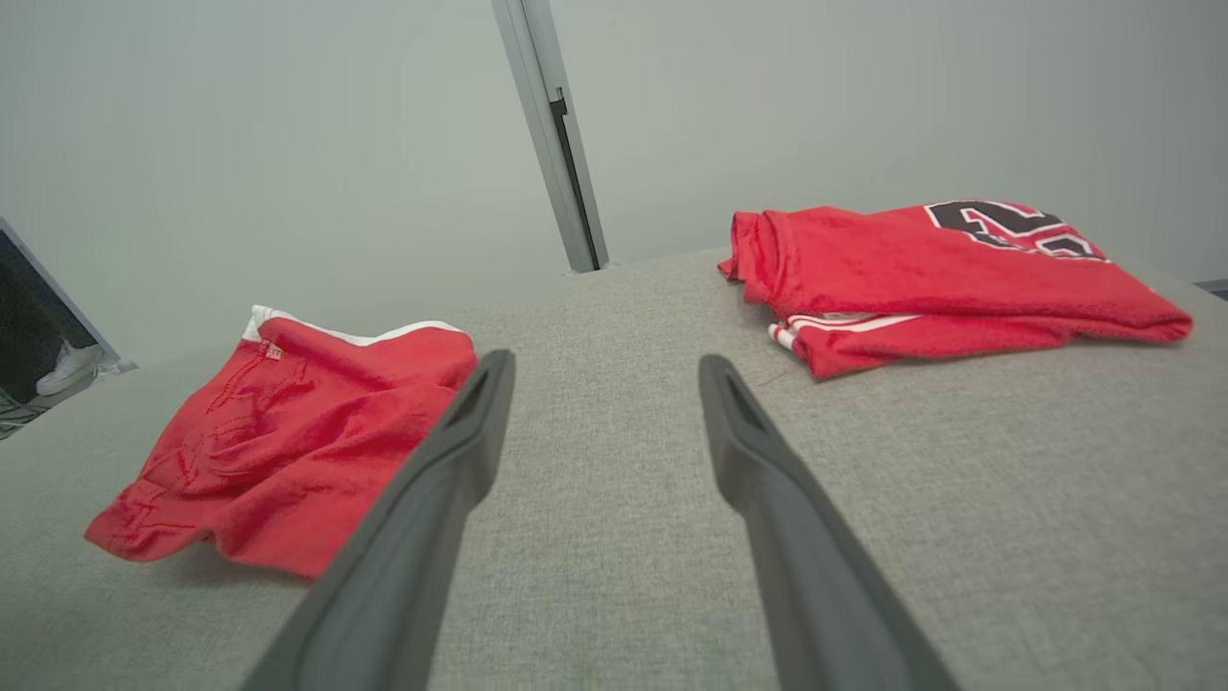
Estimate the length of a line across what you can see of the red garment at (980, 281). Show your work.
Physical size ≈ 20.6 cm
Opposite edges: (745, 298), (1124, 271)
Size in pixels = √((1124 - 745)² + (298 - 271)²) = 380 px
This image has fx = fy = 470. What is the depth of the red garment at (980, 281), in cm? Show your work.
Distance = focal length × physical size / size in pixels = 470 × 20.6 / 380 = 25.5 cm
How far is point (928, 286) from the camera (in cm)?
25.8
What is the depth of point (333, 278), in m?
0.788
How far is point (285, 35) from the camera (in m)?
0.590
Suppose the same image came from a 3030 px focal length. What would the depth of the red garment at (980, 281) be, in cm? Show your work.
Distance = focal length × physical size / size in pixels = 3030 × 20.6 / 380 = 164.3 cm
